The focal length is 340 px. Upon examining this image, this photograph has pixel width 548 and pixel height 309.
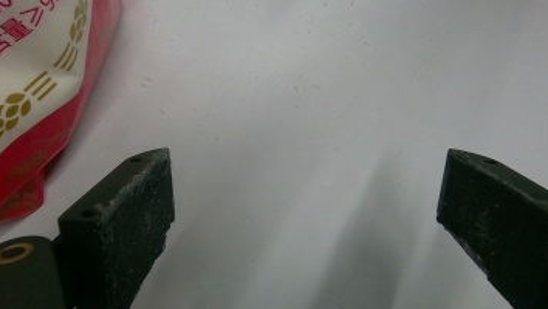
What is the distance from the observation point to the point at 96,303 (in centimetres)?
6.3

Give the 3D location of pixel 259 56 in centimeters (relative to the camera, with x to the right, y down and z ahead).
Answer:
(-0.7, -4.6, 15.5)

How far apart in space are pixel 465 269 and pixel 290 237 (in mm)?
60

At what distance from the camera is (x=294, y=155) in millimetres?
130

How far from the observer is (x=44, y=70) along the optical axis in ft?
0.29

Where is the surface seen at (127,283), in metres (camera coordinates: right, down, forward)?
(-0.030, 0.026, 0.069)

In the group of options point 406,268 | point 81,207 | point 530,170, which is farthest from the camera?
point 530,170

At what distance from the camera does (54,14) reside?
0.272 ft

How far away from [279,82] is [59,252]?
108 mm

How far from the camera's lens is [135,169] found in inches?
3.05

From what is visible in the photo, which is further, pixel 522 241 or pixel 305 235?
pixel 305 235

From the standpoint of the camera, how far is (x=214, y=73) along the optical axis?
148mm

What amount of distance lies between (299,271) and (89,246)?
0.222 ft

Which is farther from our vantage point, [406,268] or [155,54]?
[155,54]

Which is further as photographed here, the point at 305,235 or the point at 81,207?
the point at 305,235

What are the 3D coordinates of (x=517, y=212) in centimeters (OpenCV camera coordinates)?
(5.0, 1.2, 6.9)

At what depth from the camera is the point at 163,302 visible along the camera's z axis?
10.2cm

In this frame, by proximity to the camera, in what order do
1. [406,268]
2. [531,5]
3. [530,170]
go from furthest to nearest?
[531,5] → [530,170] → [406,268]

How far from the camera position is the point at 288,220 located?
0.385 feet

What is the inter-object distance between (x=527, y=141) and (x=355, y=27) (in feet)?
0.31

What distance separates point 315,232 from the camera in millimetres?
116

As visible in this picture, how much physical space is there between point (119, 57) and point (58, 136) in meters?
0.06

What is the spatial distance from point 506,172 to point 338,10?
0.13m
